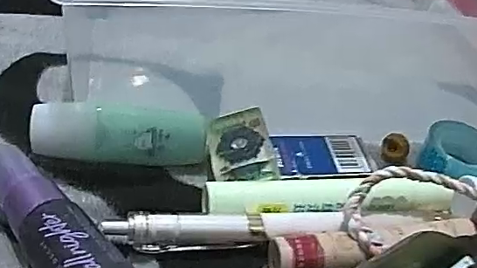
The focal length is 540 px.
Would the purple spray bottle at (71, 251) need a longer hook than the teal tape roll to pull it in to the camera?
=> No.
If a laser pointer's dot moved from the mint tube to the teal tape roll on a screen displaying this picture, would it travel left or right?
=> Right.
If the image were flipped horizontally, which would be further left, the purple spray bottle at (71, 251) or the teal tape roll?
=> The teal tape roll.
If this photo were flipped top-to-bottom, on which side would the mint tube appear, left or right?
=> Left.
